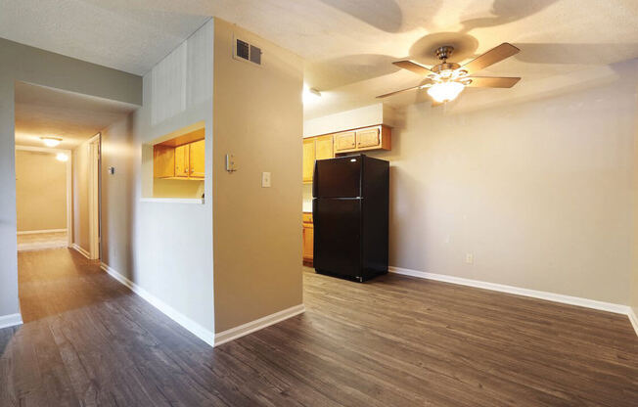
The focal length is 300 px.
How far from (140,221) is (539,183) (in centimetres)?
450

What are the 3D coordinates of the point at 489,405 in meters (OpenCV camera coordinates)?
(0.92, 1.08, 1.61)

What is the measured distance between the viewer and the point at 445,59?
2.67m

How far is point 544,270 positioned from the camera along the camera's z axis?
3324 mm

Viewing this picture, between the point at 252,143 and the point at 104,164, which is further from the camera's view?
the point at 104,164

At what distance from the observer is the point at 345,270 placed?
407 cm

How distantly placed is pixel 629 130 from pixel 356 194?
2.78 meters

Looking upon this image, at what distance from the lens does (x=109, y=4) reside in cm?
204

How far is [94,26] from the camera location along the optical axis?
2316 mm

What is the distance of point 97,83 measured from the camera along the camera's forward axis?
117 inches

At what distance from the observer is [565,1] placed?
1.99 m

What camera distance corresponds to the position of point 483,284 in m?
3.72

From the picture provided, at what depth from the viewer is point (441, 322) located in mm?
2689

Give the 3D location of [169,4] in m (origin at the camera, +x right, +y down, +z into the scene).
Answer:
(-1.01, -1.35, 2.03)

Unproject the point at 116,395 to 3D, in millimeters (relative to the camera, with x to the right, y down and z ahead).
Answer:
(-1128, 1073, 1674)

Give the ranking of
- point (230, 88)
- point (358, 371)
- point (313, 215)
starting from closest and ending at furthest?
point (358, 371)
point (230, 88)
point (313, 215)

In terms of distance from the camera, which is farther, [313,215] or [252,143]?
[313,215]

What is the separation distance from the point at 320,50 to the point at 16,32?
96.6 inches

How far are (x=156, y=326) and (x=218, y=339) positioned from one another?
72 cm

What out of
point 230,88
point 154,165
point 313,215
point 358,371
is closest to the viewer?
point 358,371

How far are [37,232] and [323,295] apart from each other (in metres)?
9.45

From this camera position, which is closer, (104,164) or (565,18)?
(565,18)

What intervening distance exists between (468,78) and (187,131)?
2473 mm
